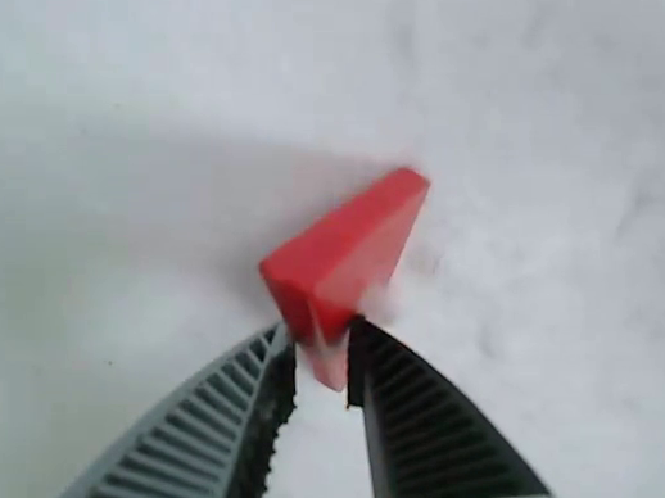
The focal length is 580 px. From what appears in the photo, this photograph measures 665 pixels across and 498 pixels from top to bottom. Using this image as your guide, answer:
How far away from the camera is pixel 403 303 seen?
165mm

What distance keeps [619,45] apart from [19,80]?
0.135 meters

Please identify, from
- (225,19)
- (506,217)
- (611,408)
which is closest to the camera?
(225,19)

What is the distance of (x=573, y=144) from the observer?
0.471 feet

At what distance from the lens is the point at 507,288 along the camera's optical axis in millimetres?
165

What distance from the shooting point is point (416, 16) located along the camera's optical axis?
0.412ft

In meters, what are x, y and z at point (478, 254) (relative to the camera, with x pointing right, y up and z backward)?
(0.040, -0.002, -0.158)

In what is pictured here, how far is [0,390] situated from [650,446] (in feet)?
0.701

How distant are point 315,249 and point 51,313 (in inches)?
3.46

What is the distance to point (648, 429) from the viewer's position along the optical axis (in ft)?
0.660

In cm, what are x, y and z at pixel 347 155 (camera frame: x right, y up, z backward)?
(0.4, 2.3, -14.1)

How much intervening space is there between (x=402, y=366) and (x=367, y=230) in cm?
2.9

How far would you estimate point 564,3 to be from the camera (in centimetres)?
12.6

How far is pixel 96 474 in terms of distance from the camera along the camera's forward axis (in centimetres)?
8.5

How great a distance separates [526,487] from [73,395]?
140mm

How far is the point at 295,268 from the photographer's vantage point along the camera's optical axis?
0.111m

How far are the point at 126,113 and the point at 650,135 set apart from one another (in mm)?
126

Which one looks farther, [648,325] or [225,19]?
[648,325]

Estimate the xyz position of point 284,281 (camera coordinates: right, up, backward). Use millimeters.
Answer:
(-9, -6, -109)

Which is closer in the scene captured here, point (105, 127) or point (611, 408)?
point (105, 127)

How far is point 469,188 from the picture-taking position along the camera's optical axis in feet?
0.485

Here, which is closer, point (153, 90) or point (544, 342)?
point (153, 90)

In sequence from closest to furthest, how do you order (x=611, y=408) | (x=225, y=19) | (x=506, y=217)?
1. (x=225, y=19)
2. (x=506, y=217)
3. (x=611, y=408)
